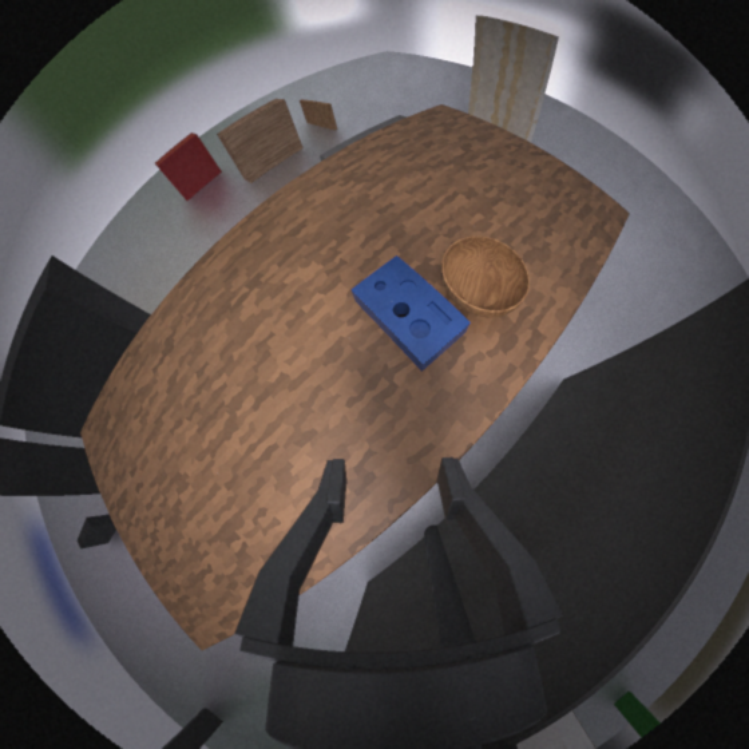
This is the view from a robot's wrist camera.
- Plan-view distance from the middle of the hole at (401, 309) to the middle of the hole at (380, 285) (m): 0.047 metres
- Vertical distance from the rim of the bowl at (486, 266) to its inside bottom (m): 0.049 metres
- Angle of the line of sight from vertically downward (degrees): 15°
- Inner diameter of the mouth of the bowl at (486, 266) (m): 0.120 metres
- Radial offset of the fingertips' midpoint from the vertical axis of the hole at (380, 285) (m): 0.218 metres
